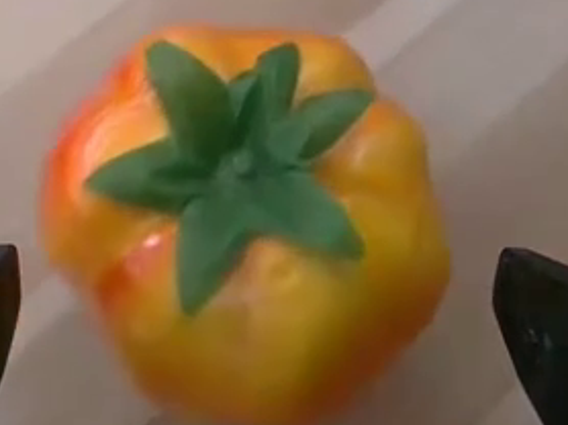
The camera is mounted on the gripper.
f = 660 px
### For the orange tomato at (244, 240) to reach the location of the orange-yellow tomato at (258, 362), what distances along the camera's left/right, up/down and forward/back are needed?
0.2 centimeters to the right, then 1.9 centimeters down, then 0.0 centimeters back.

### At a 10 centimeters opening, is the orange tomato at (244, 240) narrow enough for the gripper fingers?
A: No
B: Yes
B

